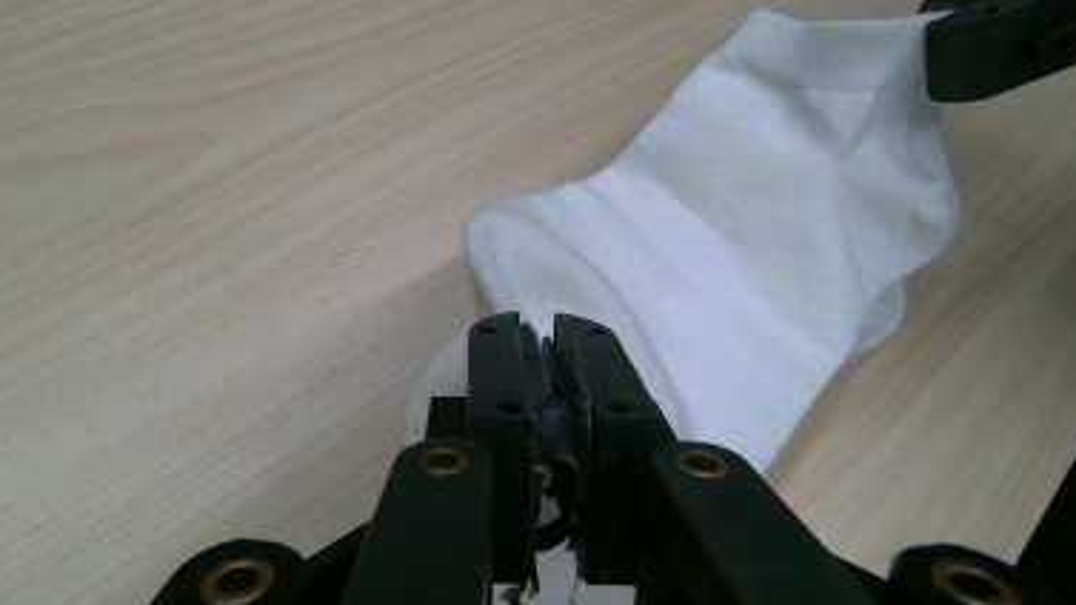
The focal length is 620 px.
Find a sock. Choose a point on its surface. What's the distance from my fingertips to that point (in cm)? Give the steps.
Where the fingertips would meet: pixel (541, 372), depth ≈ 11.2 cm
Sock: pixel (740, 243), depth ≈ 17.0 cm
Forward = object depth - fingertip depth = 17.0 - 11.2 = 5.8 cm
Right of the fingertips ≈ 6.0 cm
Down from the fingertips ≈ -3.2 cm
Straight-line distance = sqrt(forward^2 + right^2 + down^2) = sqrt(5.8^2 + 6.0^2 + (-3.2)^2) = 8.9 cm
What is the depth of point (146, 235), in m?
0.167
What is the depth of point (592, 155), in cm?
21.4
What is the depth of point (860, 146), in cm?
16.7
